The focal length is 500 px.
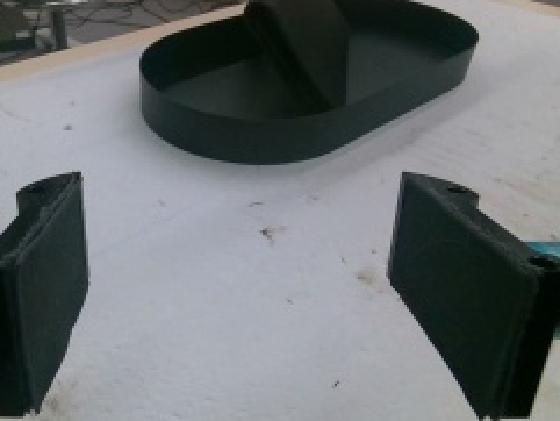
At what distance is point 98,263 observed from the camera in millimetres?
220

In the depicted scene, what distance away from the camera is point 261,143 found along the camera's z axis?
28.8 centimetres

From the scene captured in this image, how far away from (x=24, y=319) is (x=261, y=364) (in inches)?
5.29

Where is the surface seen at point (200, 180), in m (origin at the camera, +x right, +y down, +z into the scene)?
(-0.045, -0.017, 0.280)

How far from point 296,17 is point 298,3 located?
0.70 inches

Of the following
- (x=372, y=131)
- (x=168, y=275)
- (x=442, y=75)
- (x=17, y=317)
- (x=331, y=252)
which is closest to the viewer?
(x=17, y=317)

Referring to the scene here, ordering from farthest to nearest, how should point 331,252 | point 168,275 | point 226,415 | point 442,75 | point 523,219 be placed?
point 442,75
point 523,219
point 331,252
point 168,275
point 226,415

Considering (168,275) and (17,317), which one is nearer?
(17,317)

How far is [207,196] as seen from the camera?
269mm

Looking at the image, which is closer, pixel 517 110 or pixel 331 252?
pixel 331 252

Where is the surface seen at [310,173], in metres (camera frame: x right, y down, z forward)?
(0.016, -0.022, 0.298)

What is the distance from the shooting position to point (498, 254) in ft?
0.268

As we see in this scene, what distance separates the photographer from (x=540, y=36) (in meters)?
0.528

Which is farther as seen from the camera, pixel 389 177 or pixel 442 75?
pixel 442 75

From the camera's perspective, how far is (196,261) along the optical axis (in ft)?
0.754

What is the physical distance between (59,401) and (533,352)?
0.494 feet

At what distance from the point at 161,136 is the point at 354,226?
0.427ft

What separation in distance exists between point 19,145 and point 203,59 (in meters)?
0.167

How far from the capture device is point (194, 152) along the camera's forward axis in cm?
29.8

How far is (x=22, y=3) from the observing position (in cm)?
94.1

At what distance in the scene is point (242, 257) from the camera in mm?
237

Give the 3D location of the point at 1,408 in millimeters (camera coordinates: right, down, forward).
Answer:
(-42, 30, 70)

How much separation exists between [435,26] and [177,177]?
302 mm
